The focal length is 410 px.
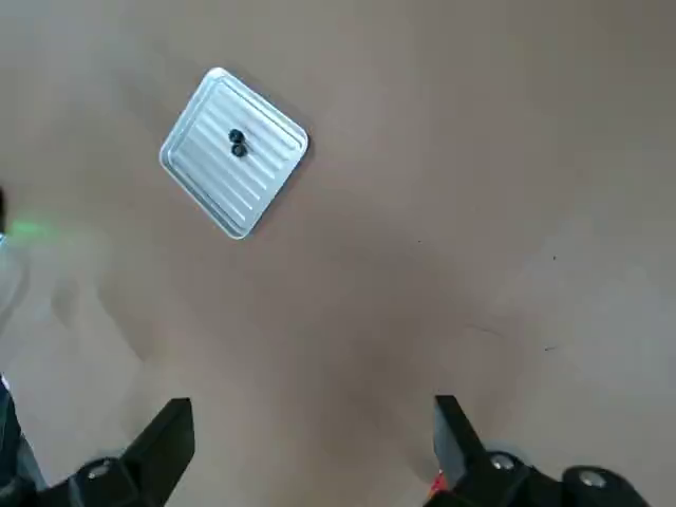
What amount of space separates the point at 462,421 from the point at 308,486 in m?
0.521

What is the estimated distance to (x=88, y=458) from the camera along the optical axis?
743mm

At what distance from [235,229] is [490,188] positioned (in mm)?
379

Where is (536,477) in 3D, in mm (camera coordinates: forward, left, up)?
(96, -46, -52)

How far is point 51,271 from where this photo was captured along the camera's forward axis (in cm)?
84.7

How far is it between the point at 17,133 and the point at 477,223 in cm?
105.6

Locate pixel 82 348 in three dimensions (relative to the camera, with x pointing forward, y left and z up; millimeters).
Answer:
(780, 493, -178)

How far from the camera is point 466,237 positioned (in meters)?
0.500

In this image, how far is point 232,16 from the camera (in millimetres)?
698

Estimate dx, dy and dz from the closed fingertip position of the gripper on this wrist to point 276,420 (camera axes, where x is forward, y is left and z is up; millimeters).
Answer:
(432, 82, -184)

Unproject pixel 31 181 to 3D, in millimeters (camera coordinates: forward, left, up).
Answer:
(909, 690, 166)

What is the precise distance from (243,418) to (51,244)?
23.21 inches

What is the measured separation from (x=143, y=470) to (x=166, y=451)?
0.013m

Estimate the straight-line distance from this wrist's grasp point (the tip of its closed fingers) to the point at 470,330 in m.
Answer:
0.373

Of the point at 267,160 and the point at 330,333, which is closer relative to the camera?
the point at 330,333

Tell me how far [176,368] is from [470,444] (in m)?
0.660

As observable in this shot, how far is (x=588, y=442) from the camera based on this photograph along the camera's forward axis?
1.400ft

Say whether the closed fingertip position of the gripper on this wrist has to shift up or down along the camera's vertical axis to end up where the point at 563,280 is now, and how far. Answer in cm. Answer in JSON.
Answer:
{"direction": "up", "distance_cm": 2.7}

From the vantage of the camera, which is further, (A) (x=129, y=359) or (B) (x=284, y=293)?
(A) (x=129, y=359)

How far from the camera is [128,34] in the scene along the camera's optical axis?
81.3 centimetres

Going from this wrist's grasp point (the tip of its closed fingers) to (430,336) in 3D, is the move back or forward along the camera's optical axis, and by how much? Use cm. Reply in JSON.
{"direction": "forward", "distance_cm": 35.2}

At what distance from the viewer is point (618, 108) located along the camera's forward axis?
1.460 ft

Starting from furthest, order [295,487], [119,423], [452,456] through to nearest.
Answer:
[119,423]
[295,487]
[452,456]

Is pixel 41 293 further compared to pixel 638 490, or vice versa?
pixel 41 293

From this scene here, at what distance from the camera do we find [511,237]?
479mm

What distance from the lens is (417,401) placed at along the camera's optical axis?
1.661 ft

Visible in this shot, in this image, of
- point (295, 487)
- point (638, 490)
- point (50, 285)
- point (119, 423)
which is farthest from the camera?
point (50, 285)
